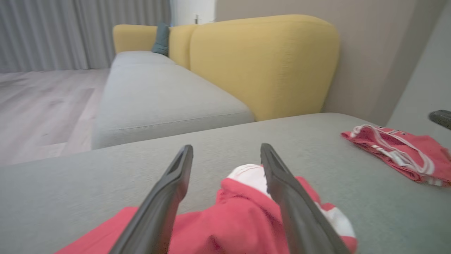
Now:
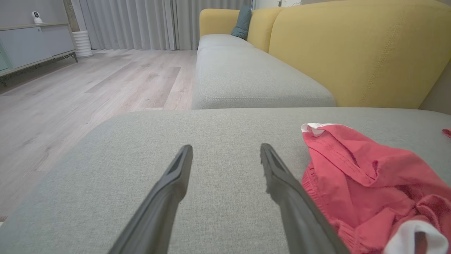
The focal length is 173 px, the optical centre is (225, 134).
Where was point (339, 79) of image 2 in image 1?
[252, 92]
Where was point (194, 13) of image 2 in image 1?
[108, 29]
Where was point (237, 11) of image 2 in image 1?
[155, 27]
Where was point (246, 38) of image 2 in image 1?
[167, 55]
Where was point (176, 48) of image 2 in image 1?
[89, 67]
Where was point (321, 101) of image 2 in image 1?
[239, 116]
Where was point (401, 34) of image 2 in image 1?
[295, 48]
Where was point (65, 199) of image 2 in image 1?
out of view
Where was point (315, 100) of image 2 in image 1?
[233, 116]
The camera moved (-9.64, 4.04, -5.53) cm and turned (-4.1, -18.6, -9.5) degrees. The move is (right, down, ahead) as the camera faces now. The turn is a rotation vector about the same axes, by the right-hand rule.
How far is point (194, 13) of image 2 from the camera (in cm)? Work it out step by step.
In image 1: (108, 29)
Lens distortion: too large to triangulate
Depth by eye ≈ 310.7 cm
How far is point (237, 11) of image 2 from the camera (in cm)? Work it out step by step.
In image 1: (155, 27)
Lens distortion: small
Without the rotation = (155, 27) rotated by (4.1, 18.6, 9.5) degrees = (232, 11)
Shift in x = 232 - 237 = -5 px, too small to triangulate
Depth by eye ≈ 237.9 cm
